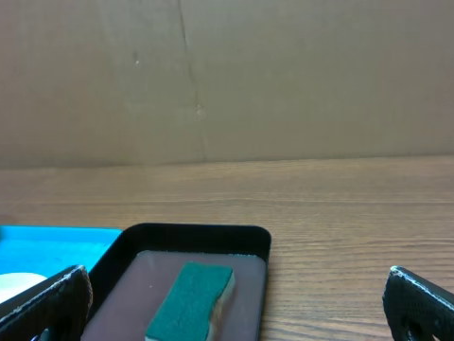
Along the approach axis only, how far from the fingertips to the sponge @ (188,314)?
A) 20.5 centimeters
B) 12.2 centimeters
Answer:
B
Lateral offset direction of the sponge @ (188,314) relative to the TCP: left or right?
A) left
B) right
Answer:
A
